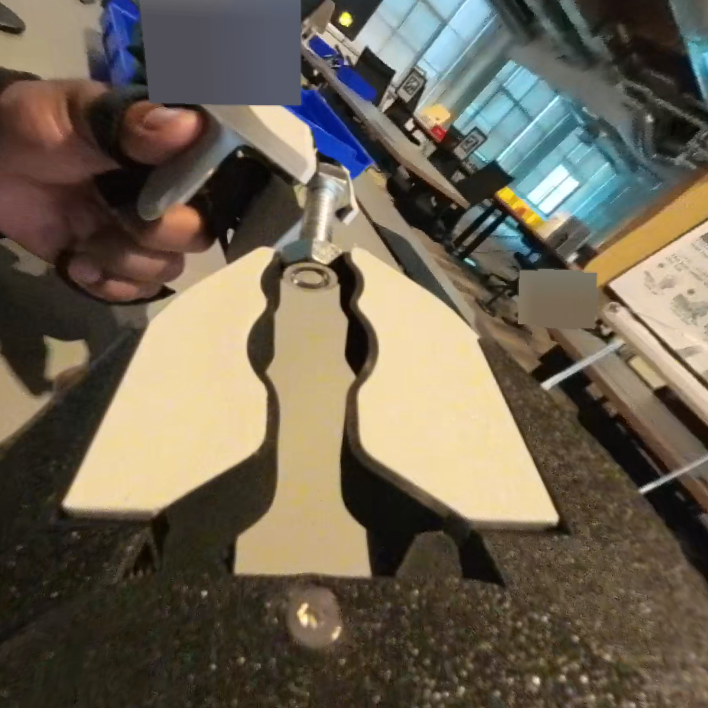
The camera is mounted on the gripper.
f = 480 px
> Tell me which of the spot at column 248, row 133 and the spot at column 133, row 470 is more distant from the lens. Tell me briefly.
Looks like the spot at column 248, row 133.
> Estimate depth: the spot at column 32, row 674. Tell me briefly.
Roughly 4.7 centimetres from the viewpoint.
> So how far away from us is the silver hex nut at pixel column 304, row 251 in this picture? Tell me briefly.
The depth is 12.7 centimetres.
